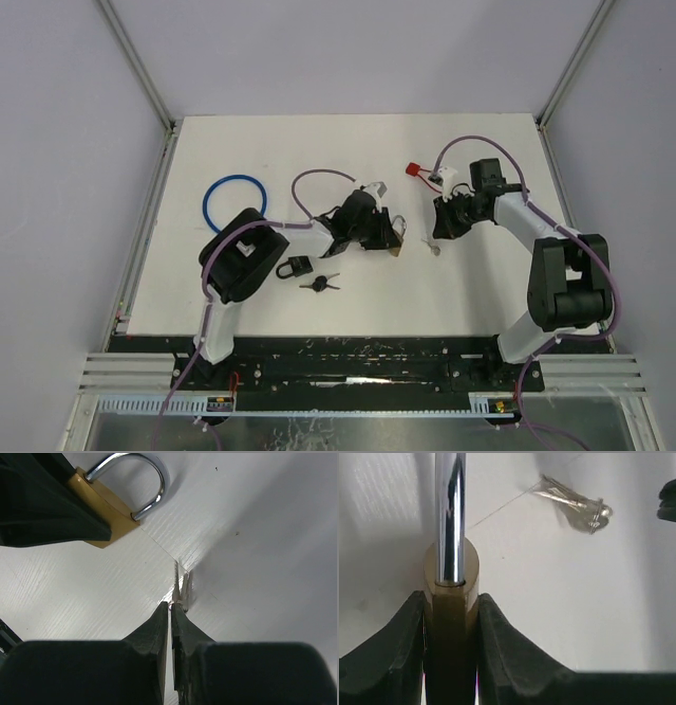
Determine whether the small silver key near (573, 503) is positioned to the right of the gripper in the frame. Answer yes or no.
Yes
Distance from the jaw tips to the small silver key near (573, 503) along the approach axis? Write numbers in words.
Eight centimetres
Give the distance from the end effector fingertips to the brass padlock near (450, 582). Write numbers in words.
Six centimetres
